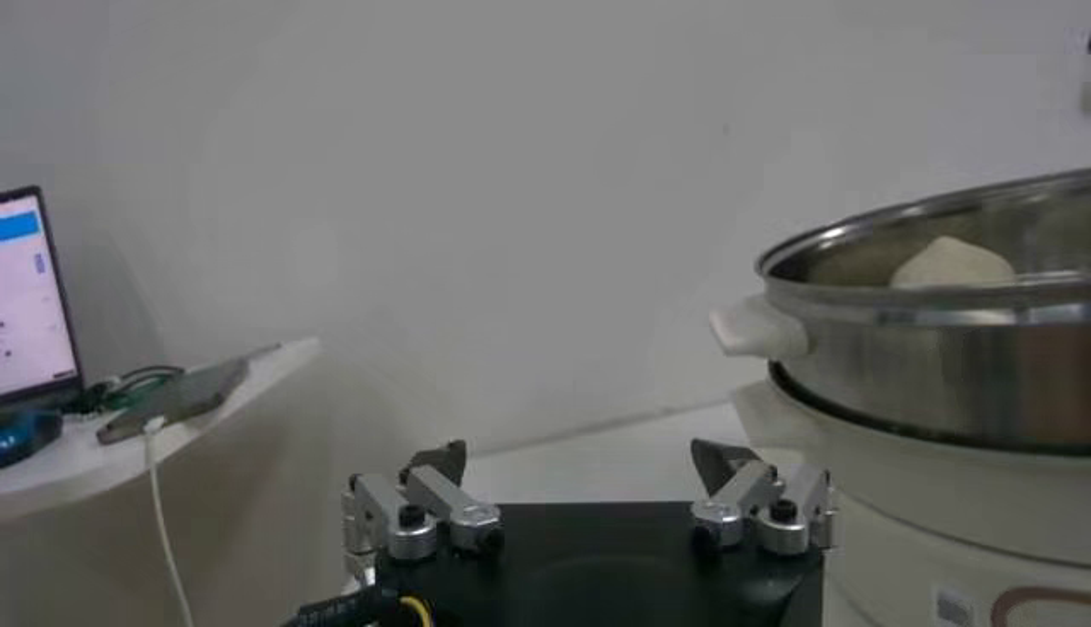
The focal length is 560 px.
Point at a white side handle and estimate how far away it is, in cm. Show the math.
Position in the image: (756, 331)
Edge pixels: (718, 340), (798, 320)
Apparent size = √((798 − 718)² + (340 − 320)²) = 82 px
True size ≈ 4.5 cm
Distance = focal length × true size / apparent size = 560 × 4.5 / 82 = 30.7 cm
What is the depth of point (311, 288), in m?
0.709
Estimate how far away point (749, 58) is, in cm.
60.9
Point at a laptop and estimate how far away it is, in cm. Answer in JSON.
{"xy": [40, 360], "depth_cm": 65.3}
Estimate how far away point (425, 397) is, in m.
0.733
